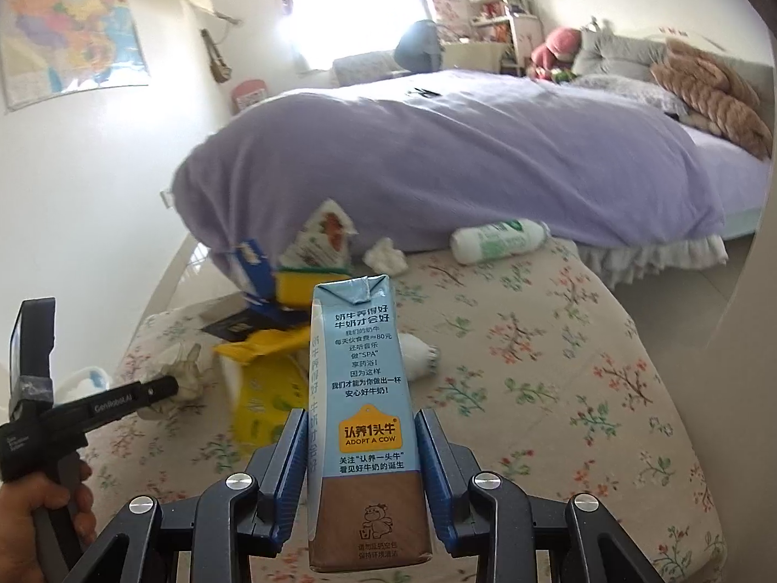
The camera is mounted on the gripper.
depth order the small white bottle at pixel (419,361) vs the upright blue milk carton at pixel (362,396) - farther: The small white bottle.
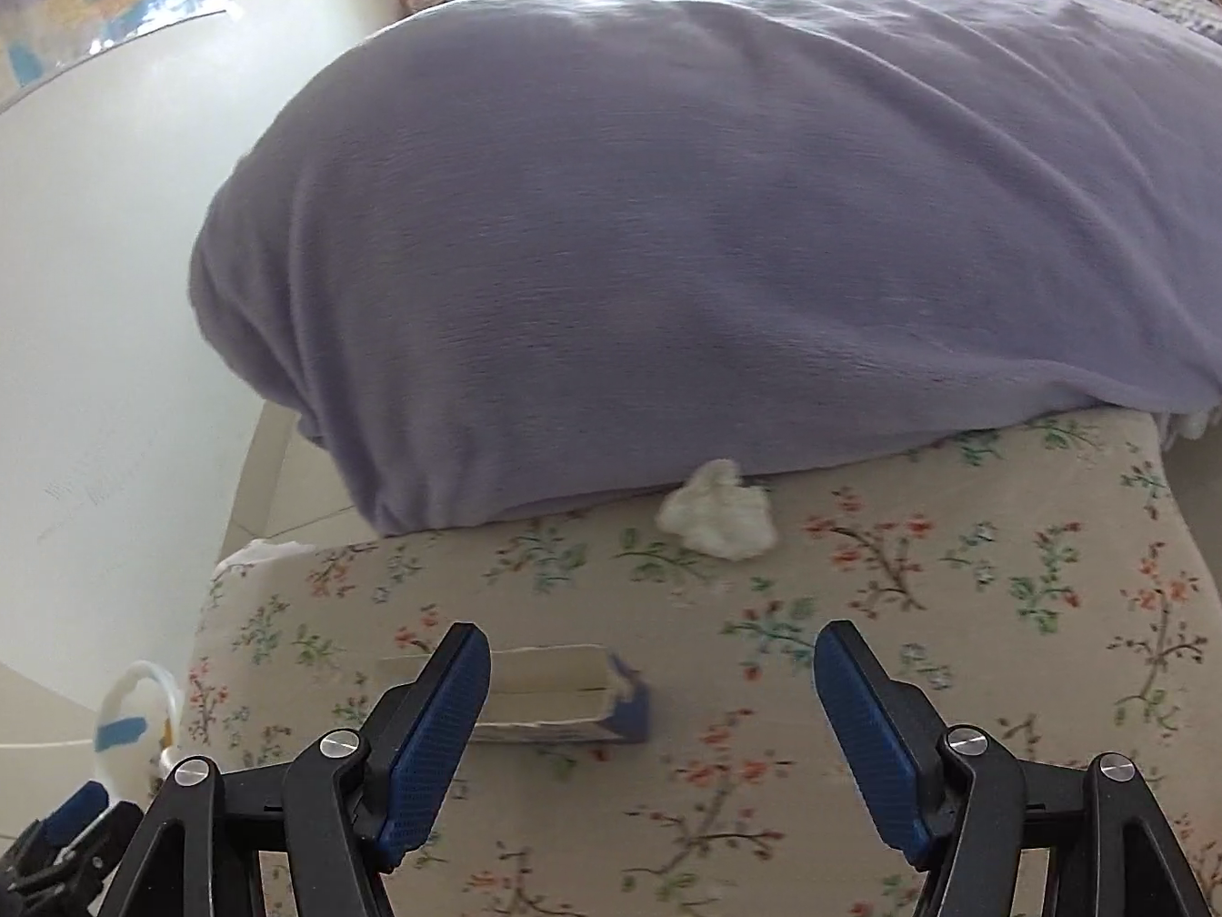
depth order the purple blanket at pixel (787,238) vs the crumpled white tissue at pixel (719,520) - farther: The crumpled white tissue.
